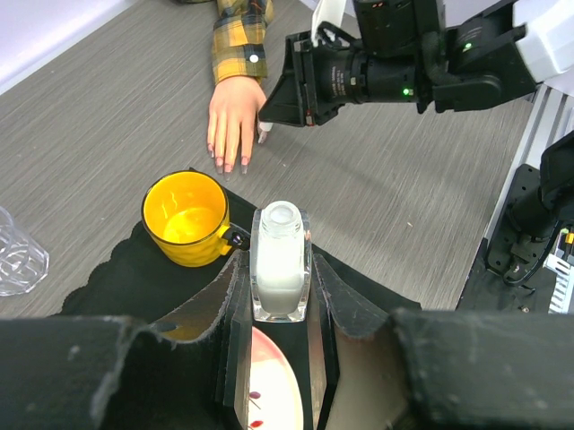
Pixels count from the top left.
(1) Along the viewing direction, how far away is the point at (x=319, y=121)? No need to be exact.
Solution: It's about 40cm away.
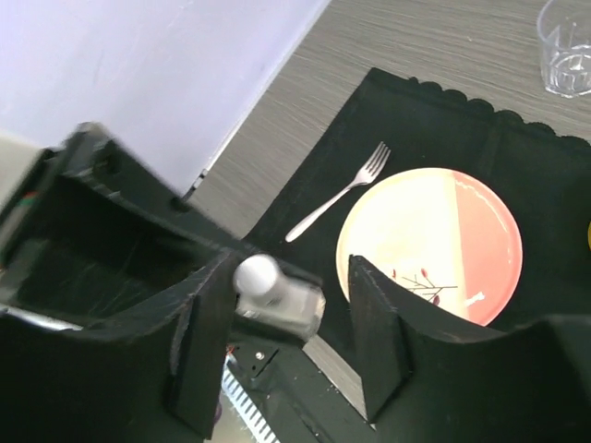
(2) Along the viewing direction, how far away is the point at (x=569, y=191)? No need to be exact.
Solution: It's about 37cm away.
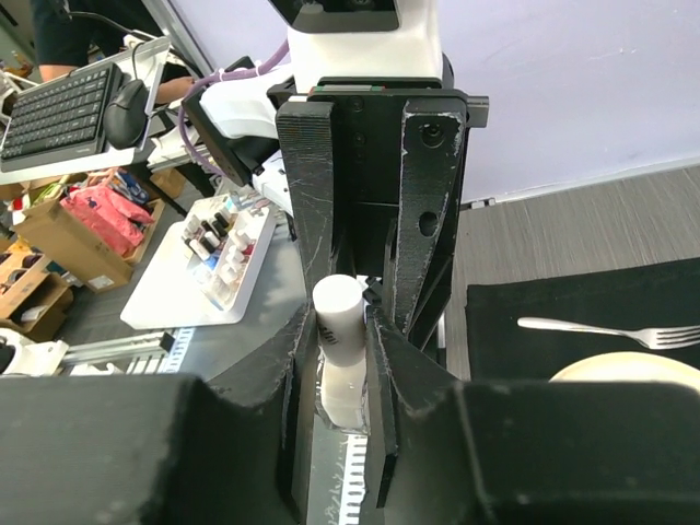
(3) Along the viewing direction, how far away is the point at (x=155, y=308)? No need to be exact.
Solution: It's about 82cm away.
